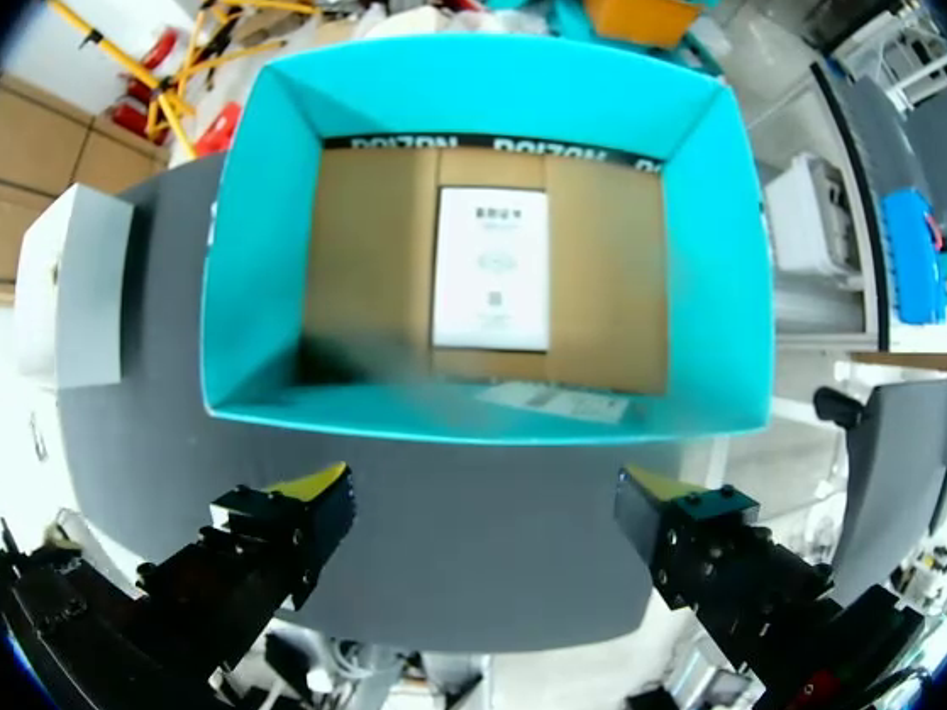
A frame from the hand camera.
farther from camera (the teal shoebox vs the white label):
white label
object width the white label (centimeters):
11.0
